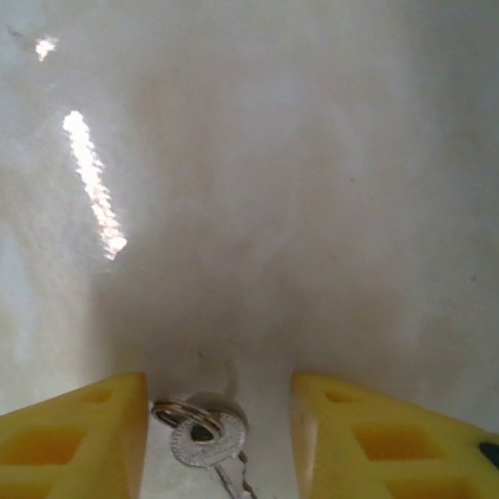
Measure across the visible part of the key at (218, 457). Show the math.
Actual size ≈ 1.4 cm
Opposite edges: (181, 462), (244, 454)
Apparent size = √((244 − 181)² + (462 − 454)²) = 64 px
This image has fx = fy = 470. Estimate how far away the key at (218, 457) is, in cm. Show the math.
Distance from the camera = focal length × actual size / apparent size = 470 × 1.4 / 64 = 10.3 cm
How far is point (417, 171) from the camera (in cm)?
8.0
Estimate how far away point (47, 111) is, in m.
0.085
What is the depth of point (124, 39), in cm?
8.1
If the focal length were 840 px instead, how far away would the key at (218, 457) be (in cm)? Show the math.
Distance from the camera = focal length × actual size / apparent size = 840 × 1.4 / 64 = 18.4 cm
